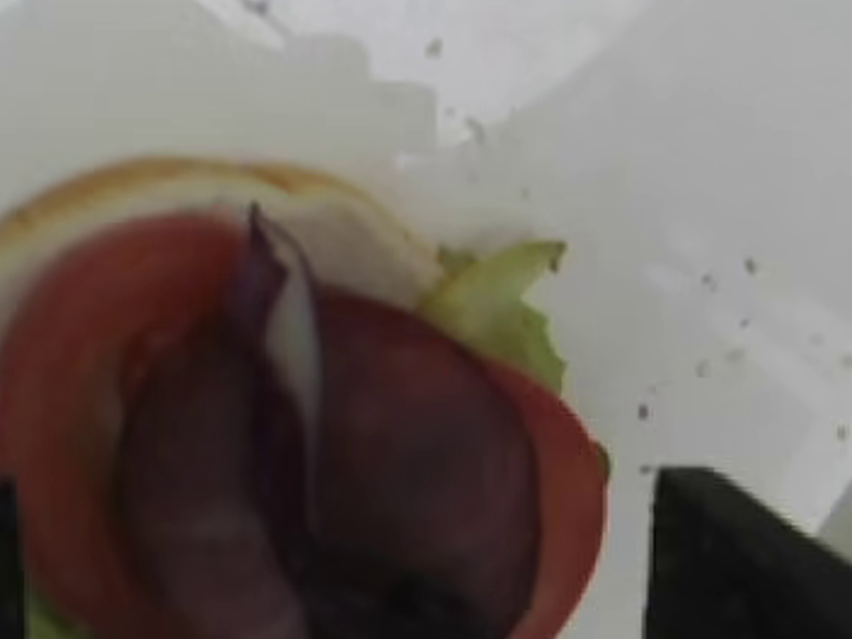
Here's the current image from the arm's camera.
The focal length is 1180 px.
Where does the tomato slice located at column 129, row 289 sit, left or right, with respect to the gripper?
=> Left
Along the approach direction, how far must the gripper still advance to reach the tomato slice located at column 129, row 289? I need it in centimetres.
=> 4.0 cm
